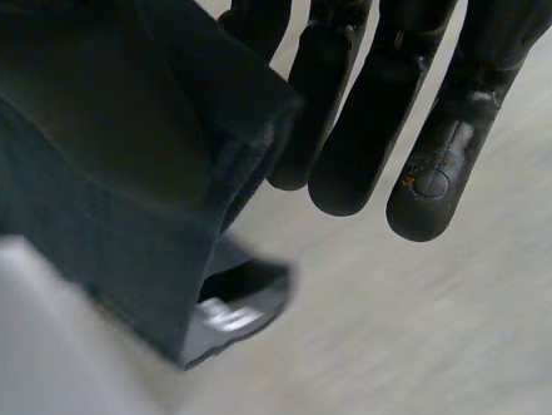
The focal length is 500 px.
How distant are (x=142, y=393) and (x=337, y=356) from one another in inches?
9.29

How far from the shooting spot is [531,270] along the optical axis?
21.31 inches

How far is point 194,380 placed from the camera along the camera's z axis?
1.873 feet

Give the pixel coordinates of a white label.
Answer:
(229, 317)

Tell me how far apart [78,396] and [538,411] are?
50.4 cm

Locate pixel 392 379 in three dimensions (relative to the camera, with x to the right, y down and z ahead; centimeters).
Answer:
(13.0, 19.2, 54.5)

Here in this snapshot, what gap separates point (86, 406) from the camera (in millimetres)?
538

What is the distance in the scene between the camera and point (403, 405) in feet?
1.773

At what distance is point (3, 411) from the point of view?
1.464ft

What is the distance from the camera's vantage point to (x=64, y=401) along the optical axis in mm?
515

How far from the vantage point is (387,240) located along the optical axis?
0.564m

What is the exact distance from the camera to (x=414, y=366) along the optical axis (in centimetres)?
54.4

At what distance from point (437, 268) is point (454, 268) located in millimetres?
19

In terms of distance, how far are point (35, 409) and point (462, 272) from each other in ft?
1.544

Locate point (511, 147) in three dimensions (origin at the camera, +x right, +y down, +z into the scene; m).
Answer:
(0.265, -0.067, 0.559)

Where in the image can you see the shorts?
(63, 119)
